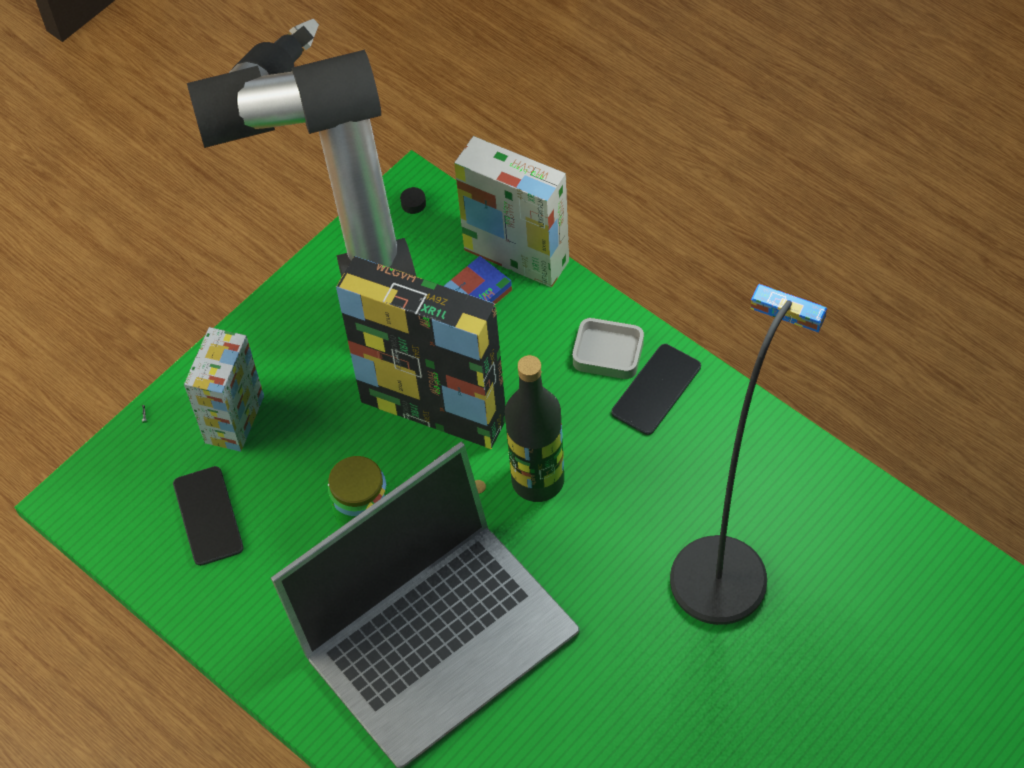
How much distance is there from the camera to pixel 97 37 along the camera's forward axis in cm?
443.4

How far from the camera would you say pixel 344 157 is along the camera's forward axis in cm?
272.8

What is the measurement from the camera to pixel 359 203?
2774 mm

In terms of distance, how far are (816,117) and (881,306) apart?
0.49m

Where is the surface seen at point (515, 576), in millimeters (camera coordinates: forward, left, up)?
(2746, -5, -265)

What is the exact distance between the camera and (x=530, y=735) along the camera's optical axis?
263.4cm

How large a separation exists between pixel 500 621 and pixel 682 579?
0.26 m

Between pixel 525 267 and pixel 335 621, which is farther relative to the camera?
pixel 525 267

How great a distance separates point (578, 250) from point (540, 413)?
1455 millimetres

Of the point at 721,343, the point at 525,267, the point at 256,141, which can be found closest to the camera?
the point at 525,267

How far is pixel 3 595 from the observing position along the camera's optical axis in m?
3.71

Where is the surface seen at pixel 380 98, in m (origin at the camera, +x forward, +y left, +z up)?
(4.301, 0.284, 0.616)

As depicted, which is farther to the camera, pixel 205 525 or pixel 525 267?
pixel 525 267

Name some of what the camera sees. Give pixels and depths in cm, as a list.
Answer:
- phone (656, 389): 289.9 cm
- box (424, 351): 271.3 cm

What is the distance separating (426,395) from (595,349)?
11.23 inches

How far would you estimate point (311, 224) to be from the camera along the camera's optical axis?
413.0cm

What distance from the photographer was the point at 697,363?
291.9 cm

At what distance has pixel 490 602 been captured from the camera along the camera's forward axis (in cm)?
272.6
